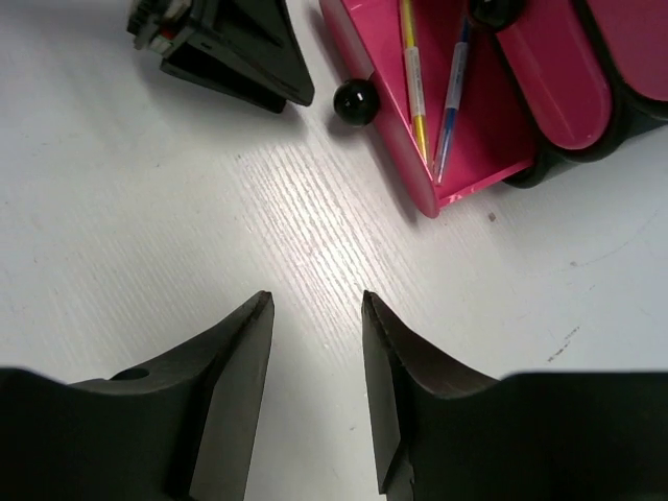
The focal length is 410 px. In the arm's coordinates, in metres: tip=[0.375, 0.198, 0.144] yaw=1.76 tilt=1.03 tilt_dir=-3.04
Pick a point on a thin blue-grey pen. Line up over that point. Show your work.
Thin blue-grey pen: pixel (453, 99)
Spot straight below the gripper: (296, 305)
Gap right in the image ≈ 0.102 m
Gap up in the image ≈ 0.141 m
Image right, in the arm's axes = (cos(yaw), sin(yaw)) = (cos(1.76), sin(1.76)) = (-0.188, 0.982)
Image up, in the arm's axes = (-sin(yaw), cos(yaw)) = (-0.982, -0.188)
Move = gap right × image right + gap up × image up = 0.102 × (-0.188, 0.982) + 0.141 × (-0.982, -0.188) = (-0.158, 0.074) m
Target = tip + move = (0.375, 0.198) + (-0.158, 0.074) = (0.217, 0.272) m
Length of the move = √((-0.158)² + 0.074²) = 0.174 m
Lined up before moving (within 0.02 m)? 0.174 ≥ 0.02, so no
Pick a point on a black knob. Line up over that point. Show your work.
Black knob: pixel (356, 98)
Spot straight below the gripper: (296, 305)
Gap right in the image ≈ 0.031 m
Gap up in the image ≈ 0.126 m
Image right, in the arm's axes = (cos(yaw), sin(yaw)) = (cos(1.76), sin(1.76)) = (-0.188, 0.982)
Image up, in the arm's axes = (-sin(yaw), cos(yaw)) = (-0.982, -0.188)
Move = gap right × image right + gap up × image up = 0.031 × (-0.188, 0.982) + 0.126 × (-0.982, -0.188) = (-0.130, 0.007) m
Target = tip + move = (0.375, 0.198) + (-0.130, 0.007) = (0.245, 0.205) m
Length of the move = √((-0.130)² + 0.007²) = 0.130 m
Lined up before moving (within 0.02 m)? 0.130 ≥ 0.02, so no
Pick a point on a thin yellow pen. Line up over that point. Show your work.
Thin yellow pen: pixel (411, 52)
Spot straight below the gripper: (296, 305)
Gap right in the image ≈ 0.073 m
Gap up in the image ≈ 0.173 m
Image right, in the arm's axes = (cos(yaw), sin(yaw)) = (cos(1.76), sin(1.76)) = (-0.188, 0.982)
Image up, in the arm's axes = (-sin(yaw), cos(yaw)) = (-0.982, -0.188)
Move = gap right × image right + gap up × image up = 0.073 × (-0.188, 0.982) + 0.173 × (-0.982, -0.188) = (-0.184, 0.039) m
Target = tip + move = (0.375, 0.198) + (-0.184, 0.039) = (0.191, 0.237) m
Length of the move = √((-0.184)² + 0.039²) = 0.188 m
Lined up before moving (within 0.02 m)? 0.188 ≥ 0.02, so no
